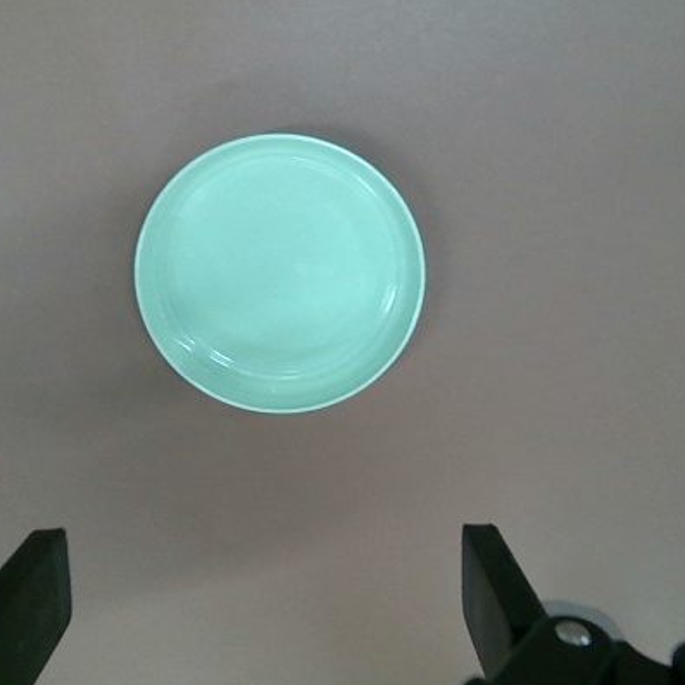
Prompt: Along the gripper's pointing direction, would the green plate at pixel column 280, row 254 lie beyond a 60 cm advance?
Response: no

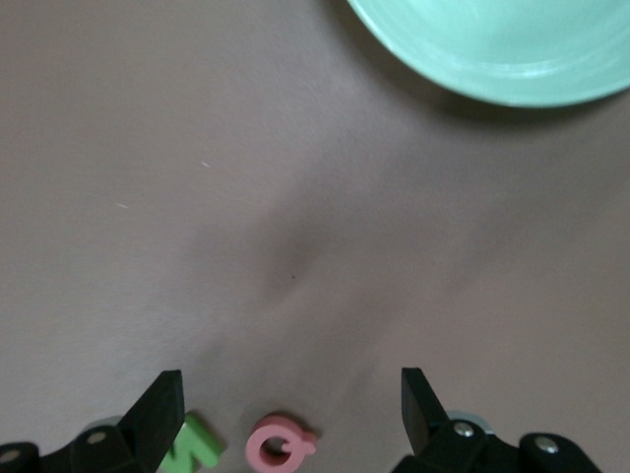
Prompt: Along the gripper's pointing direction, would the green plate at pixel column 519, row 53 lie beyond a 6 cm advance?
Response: no

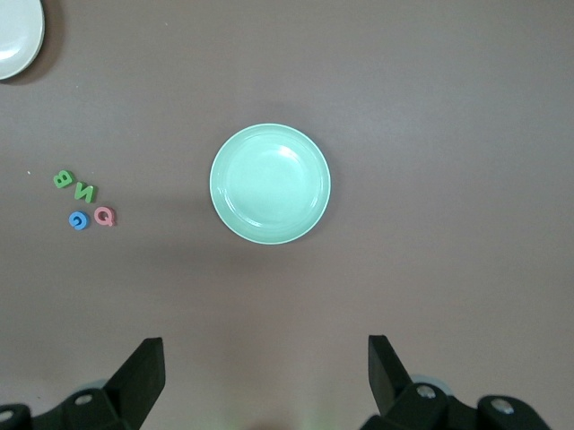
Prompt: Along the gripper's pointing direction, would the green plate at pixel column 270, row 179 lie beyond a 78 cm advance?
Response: no

